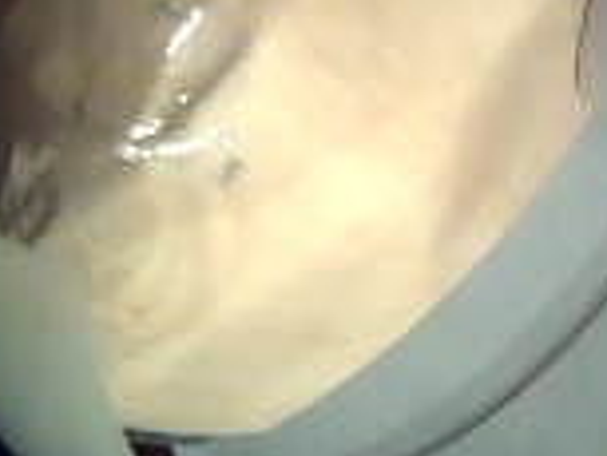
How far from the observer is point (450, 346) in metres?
0.69

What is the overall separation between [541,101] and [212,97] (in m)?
0.20

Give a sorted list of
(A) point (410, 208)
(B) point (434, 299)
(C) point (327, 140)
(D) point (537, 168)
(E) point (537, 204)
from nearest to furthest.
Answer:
(C) point (327, 140), (A) point (410, 208), (D) point (537, 168), (B) point (434, 299), (E) point (537, 204)

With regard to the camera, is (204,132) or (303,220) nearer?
(204,132)

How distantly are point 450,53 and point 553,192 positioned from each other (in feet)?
2.22

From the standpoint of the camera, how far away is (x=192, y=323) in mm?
169

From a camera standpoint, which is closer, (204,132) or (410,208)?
(204,132)

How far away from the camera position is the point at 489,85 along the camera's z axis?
11.6 centimetres

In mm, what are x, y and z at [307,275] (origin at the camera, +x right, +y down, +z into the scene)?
(2, 25, 170)

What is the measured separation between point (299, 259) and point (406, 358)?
2.384 ft

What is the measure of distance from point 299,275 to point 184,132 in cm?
9.7

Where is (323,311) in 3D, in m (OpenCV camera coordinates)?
(0.011, 0.054, 0.207)

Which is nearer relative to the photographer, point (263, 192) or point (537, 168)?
point (263, 192)

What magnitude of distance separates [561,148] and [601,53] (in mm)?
120

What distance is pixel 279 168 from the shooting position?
0.11 meters

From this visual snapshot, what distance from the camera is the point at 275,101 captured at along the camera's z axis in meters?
0.09

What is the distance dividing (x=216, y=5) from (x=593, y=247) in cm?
76.3

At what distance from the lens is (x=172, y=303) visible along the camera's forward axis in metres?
0.15

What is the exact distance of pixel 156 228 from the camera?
0.12 m

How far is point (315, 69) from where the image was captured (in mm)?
87

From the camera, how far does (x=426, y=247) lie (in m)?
0.20

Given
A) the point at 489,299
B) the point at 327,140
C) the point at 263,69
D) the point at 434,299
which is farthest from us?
the point at 489,299

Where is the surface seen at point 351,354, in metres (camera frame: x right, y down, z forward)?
(0.037, 0.122, 0.296)
